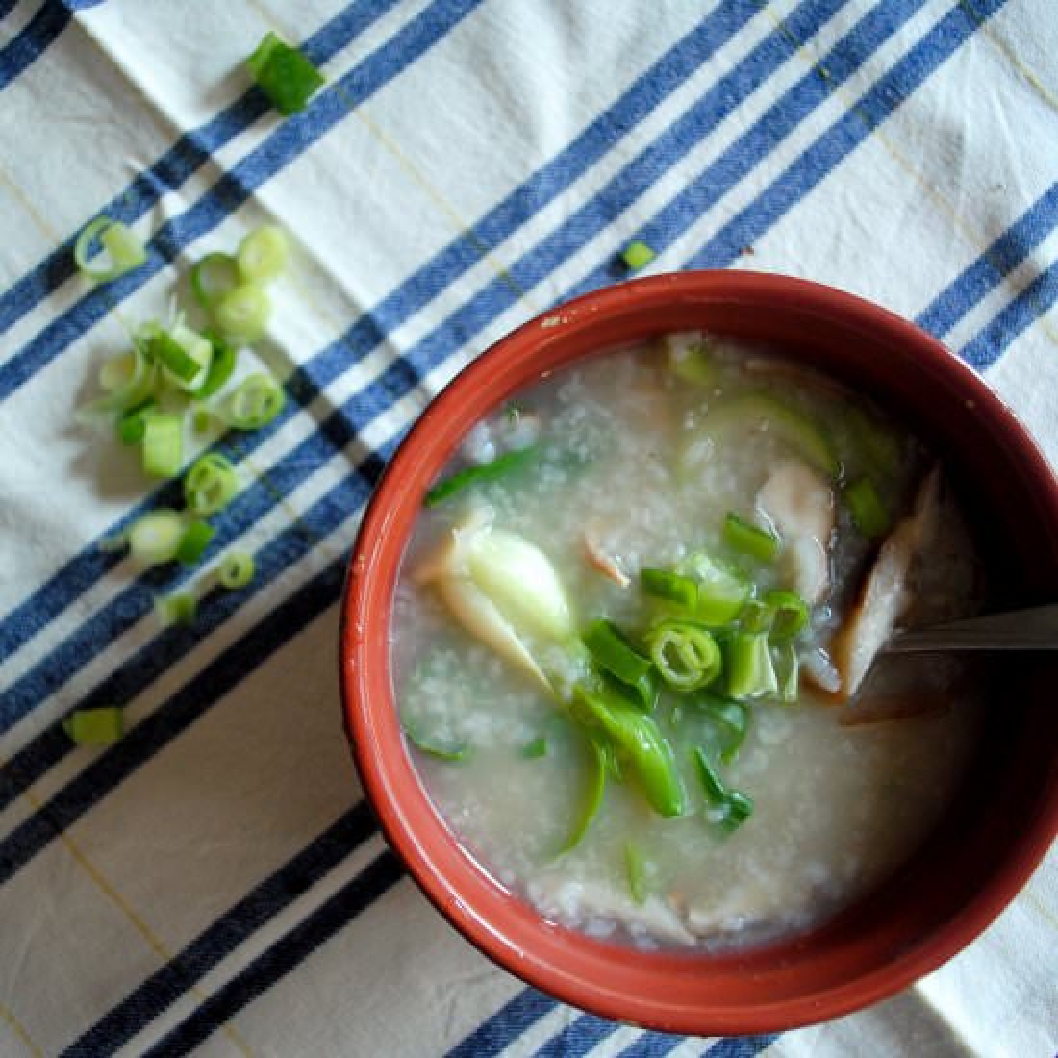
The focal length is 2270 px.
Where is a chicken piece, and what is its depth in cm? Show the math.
Pixel: (885, 589)
Edges: (841, 697), (939, 472)
Apparent size = sqrt((939 - 841)^2 + (697 - 472)^2) = 245 px
Actual size: about 4.6 cm
Depth = focal length * actual size / apparent size = 2270 * 4.6 / 245 = 42.6 cm
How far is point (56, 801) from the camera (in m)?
0.458
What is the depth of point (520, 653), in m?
0.422
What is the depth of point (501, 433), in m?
0.429
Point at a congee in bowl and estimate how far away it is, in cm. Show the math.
Pixel: (687, 643)
Edges: (681, 943), (687, 331)
Apparent size = sqrt((687 - 681)^2 + (943 - 331)^2) = 612 px
Actual size: about 11.5 cm
Depth = focal length * actual size / apparent size = 2270 * 11.5 / 612 = 42.7 cm
